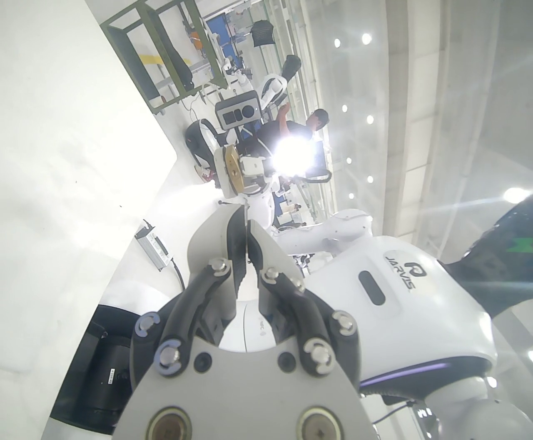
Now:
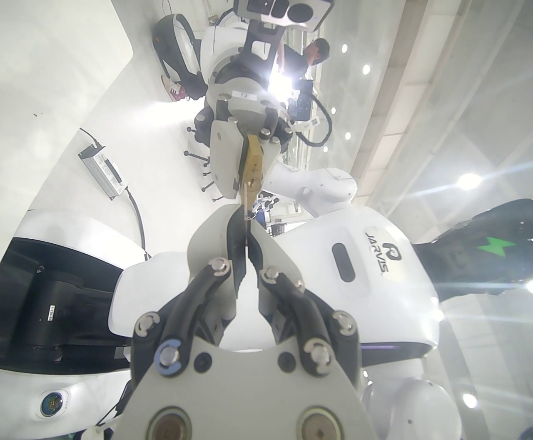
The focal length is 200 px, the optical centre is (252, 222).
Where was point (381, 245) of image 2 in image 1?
[403, 265]
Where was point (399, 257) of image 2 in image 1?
[423, 273]
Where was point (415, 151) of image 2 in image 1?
[445, 178]
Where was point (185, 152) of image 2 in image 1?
hidden
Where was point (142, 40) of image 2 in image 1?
[178, 143]
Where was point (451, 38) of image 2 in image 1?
[441, 71]
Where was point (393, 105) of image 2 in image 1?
[406, 142]
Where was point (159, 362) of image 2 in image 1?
on the gripper
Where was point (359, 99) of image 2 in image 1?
[371, 145]
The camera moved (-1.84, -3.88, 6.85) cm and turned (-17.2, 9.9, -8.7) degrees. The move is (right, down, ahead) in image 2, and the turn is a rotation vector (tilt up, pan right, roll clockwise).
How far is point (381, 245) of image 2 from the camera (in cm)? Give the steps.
Match in image 1: (403, 265)
Lens distortion: too large to triangulate
Depth ~ 32.6 cm
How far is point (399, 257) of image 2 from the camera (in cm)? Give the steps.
Match in image 1: (423, 273)
Lens distortion: too large to triangulate
Depth ~ 31.8 cm
